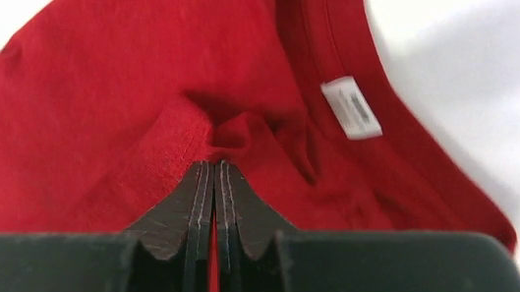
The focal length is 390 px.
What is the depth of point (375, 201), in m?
0.176
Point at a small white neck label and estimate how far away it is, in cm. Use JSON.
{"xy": [356, 117], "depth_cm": 16.6}
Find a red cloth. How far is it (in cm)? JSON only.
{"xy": [192, 48], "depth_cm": 17.9}
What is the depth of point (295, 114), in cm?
17.0
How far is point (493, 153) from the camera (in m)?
0.163
